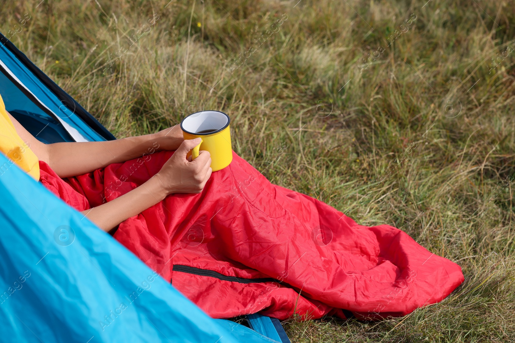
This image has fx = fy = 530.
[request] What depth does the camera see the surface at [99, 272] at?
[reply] 67.2 centimeters.
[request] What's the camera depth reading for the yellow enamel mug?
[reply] 83.5 centimeters.
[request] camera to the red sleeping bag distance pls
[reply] 88.8 centimeters.
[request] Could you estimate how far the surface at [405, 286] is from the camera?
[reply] 94.3 centimeters.
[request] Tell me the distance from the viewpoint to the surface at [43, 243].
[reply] 65.0 centimeters.
